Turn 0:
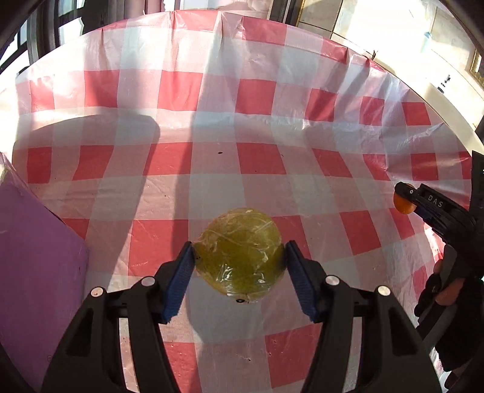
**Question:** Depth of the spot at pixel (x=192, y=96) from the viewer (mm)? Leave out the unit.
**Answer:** 215

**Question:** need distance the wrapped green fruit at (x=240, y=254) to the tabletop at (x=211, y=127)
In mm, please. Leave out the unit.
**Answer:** 199

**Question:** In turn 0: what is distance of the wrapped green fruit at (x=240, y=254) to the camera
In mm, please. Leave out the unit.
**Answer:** 95

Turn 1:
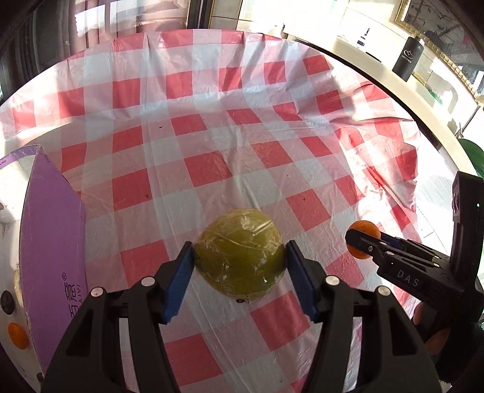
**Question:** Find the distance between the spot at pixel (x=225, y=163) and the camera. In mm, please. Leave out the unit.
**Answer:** 273

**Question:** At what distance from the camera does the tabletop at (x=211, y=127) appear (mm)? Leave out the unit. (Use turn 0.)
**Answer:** 242

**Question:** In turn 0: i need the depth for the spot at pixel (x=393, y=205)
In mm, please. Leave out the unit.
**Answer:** 226

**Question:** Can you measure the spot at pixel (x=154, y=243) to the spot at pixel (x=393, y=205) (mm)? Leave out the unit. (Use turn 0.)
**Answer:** 332

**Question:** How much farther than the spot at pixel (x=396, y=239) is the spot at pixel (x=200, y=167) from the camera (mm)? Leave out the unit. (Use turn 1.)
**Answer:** 101

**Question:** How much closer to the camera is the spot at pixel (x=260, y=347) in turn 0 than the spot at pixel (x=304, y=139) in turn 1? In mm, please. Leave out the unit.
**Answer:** 237

